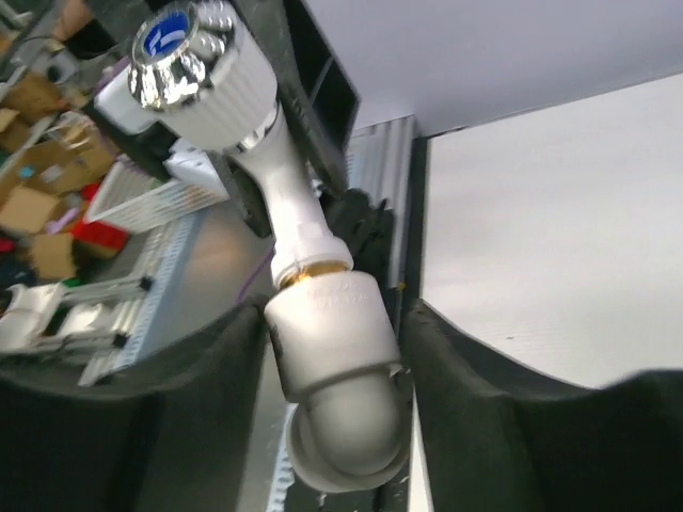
Query: Work out how far the gripper fingertips are from the plain white elbow fitting at (335, 395). I need it in cm. No need to be exact. Tell me briefly.
Result: The plain white elbow fitting at (335, 395) is 4 cm away.
